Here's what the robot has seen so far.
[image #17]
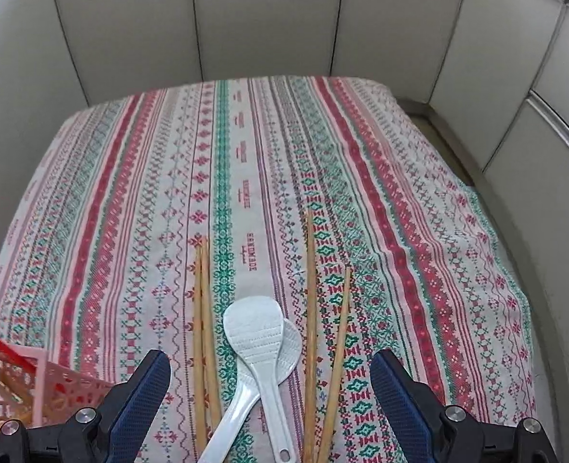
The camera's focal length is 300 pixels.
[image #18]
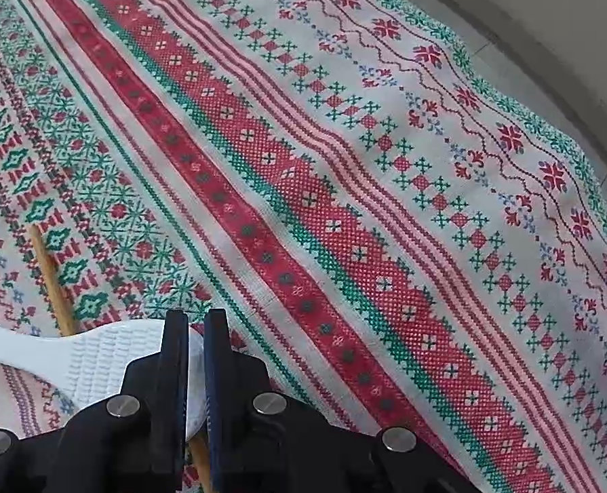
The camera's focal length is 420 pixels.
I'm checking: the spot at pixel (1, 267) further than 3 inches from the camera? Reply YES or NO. YES.
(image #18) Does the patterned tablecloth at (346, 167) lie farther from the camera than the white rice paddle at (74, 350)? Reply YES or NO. YES.
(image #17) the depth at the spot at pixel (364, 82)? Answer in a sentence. The spot at pixel (364, 82) appears at a camera distance of 19.3 inches.
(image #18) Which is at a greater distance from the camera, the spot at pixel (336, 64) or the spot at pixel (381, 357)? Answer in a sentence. When the spot at pixel (336, 64) and the spot at pixel (381, 357) are compared by camera distance, the farther is the spot at pixel (336, 64).
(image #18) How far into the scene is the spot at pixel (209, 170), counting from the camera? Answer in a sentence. The spot at pixel (209, 170) is at a depth of 6.7 inches.
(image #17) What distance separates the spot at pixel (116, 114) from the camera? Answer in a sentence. The distance between the lens and the spot at pixel (116, 114) is 16.1 inches.
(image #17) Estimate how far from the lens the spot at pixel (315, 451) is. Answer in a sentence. The z-distance from the camera to the spot at pixel (315, 451) is 6.6 inches.
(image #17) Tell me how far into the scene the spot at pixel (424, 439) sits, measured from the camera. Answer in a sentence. Along the camera's viewing axis, the spot at pixel (424, 439) is 2.3 inches out.
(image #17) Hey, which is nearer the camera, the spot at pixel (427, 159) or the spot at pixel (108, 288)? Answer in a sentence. Comparing the spot at pixel (427, 159) and the spot at pixel (108, 288), the smaller distance from the camera belongs to the spot at pixel (108, 288).
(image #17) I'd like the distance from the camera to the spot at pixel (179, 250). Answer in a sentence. The estimated depth of the spot at pixel (179, 250) from the camera is 10.5 inches.
